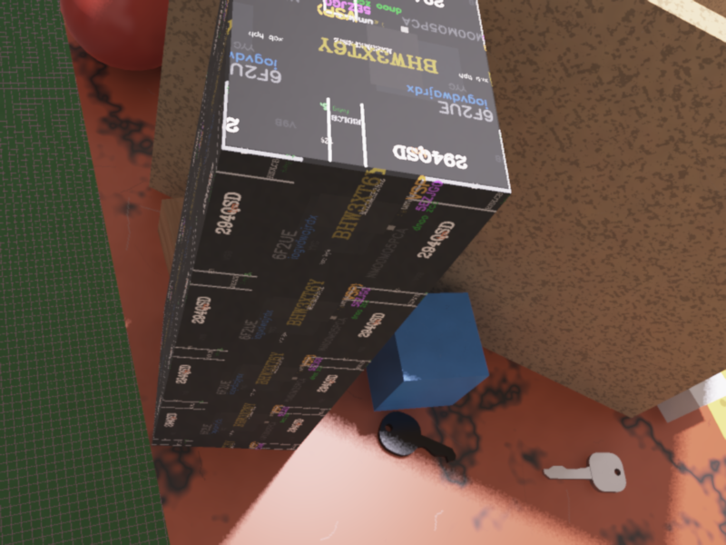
what depth is the box at <319, 206> at
Give it in cm. Reply in plain English.
Roughly 17.1 cm from the viewpoint.
Which is nearer to the camera, would you say: the spot at pixel <582, 368> or the spot at pixel <545, 128>? Reply in plain English.
Going with the spot at pixel <545, 128>.
How far into the scene is the cube at <429, 357>, counting from the camera? Give it in cm. Reply in plain English.
I'd say 34.8 cm.
What depth does the camera see the spot at pixel <171, 21> at? Give it in cm. Reply in plain English.
29.8 cm or so.
What's the depth to the spot at pixel <653, 372>? Give it in cm. Reply in plain English.
38.0 cm, roughly.
